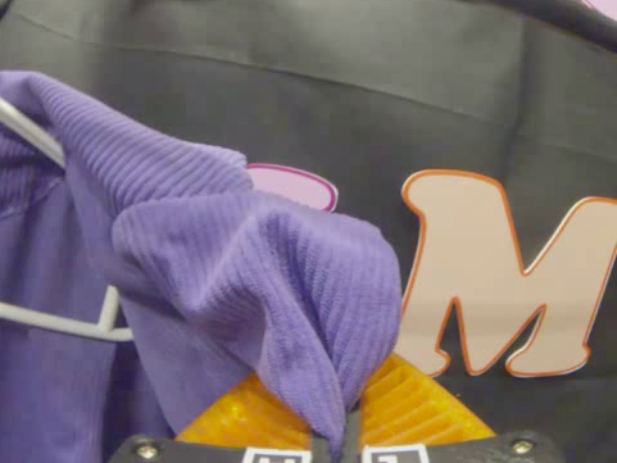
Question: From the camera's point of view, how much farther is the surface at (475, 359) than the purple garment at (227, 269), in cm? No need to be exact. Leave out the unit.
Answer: 35

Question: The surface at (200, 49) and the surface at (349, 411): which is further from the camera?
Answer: surface at (200, 49)

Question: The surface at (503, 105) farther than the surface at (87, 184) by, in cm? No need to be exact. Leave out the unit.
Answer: 32

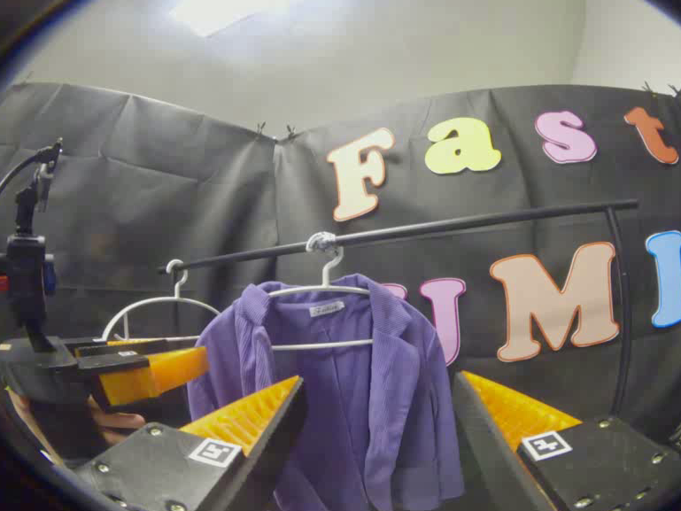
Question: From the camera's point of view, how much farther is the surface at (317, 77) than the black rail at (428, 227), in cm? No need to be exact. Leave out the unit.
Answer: 73

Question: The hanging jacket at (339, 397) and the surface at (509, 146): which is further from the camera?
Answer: surface at (509, 146)

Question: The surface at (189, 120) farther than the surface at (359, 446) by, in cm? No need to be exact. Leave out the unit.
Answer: 46

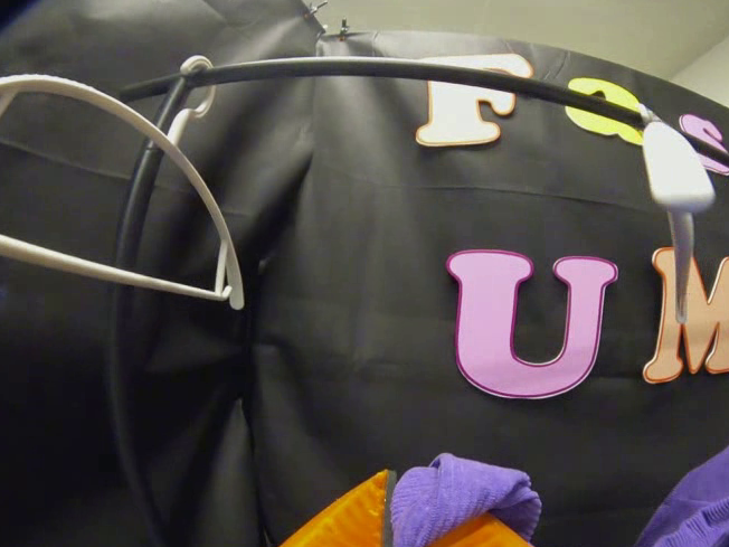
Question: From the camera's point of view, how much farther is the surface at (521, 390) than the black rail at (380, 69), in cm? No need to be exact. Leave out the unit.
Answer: 34

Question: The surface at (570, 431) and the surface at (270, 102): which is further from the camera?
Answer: surface at (270, 102)

